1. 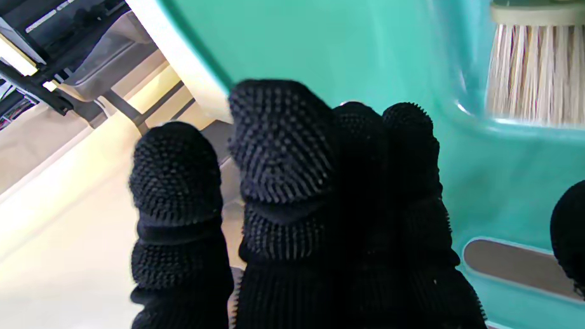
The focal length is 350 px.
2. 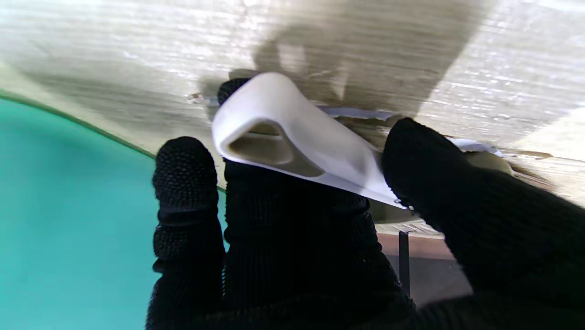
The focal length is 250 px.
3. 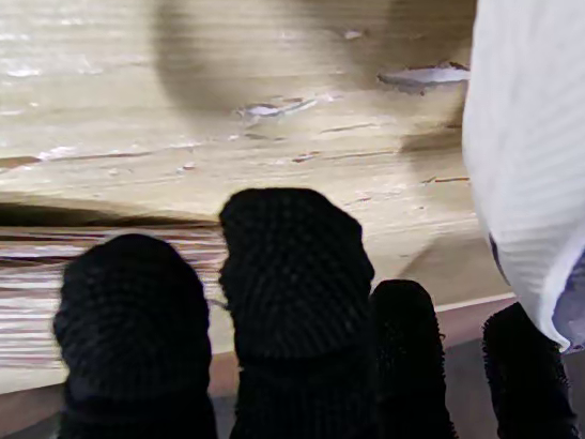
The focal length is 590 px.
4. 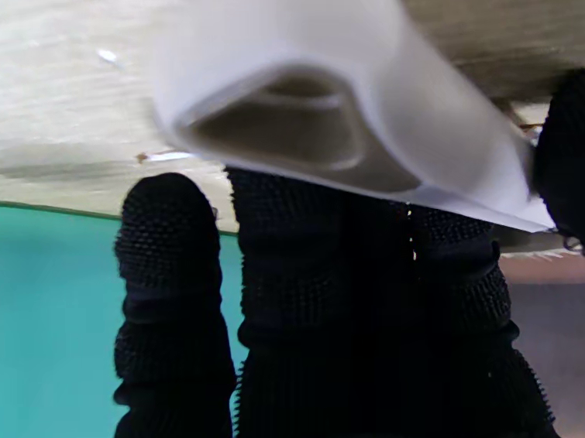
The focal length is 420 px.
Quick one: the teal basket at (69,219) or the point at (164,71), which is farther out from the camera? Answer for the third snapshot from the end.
the teal basket at (69,219)

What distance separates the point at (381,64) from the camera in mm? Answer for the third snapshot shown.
113 mm

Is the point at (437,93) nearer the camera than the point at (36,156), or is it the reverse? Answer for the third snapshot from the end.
the point at (437,93)

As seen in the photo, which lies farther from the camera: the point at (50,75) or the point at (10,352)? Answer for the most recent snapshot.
the point at (10,352)

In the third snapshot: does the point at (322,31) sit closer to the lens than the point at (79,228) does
yes

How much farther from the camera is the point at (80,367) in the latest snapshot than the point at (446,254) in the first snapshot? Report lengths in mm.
83 mm

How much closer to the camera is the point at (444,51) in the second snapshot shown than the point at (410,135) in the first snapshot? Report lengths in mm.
21 mm

